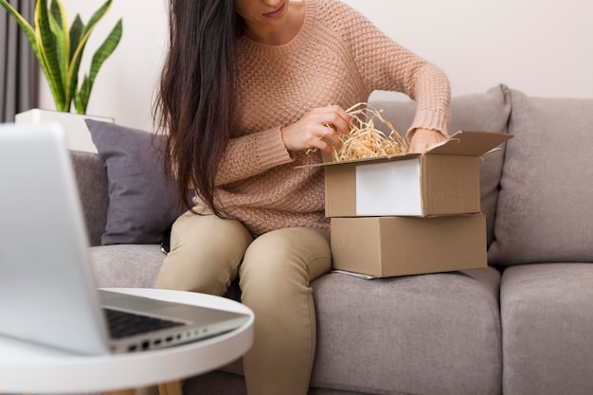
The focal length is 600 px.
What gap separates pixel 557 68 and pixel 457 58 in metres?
0.30

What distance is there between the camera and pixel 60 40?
2.28 meters

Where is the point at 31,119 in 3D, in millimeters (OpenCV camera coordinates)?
(-960, -282, 2178)

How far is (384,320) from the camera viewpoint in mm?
1083

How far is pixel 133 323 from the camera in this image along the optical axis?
0.63 m

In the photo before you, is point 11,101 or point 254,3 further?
point 11,101

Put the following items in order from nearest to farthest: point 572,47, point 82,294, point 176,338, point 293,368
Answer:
1. point 82,294
2. point 176,338
3. point 293,368
4. point 572,47

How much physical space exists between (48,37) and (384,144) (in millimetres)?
1576

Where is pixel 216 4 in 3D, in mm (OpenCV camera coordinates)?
(-168, -405, 1260)

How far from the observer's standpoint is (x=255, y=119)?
4.47ft

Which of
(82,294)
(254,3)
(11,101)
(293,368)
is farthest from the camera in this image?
(11,101)

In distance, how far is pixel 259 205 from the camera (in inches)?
52.5

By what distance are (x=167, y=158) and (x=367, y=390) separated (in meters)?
0.67

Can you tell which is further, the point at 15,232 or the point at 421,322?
the point at 421,322

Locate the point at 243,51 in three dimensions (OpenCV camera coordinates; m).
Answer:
(-0.12, -0.34, 1.40)

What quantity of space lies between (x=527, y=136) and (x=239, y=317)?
3.77 feet

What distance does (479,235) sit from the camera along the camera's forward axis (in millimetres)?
1196

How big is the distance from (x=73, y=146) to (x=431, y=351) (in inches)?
64.2

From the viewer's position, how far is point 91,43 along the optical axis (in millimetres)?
2613

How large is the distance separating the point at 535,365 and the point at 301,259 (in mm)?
443

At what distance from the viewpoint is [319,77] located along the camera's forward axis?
1361 millimetres

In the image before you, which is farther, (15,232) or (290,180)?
(290,180)

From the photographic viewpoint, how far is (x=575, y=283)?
110 centimetres
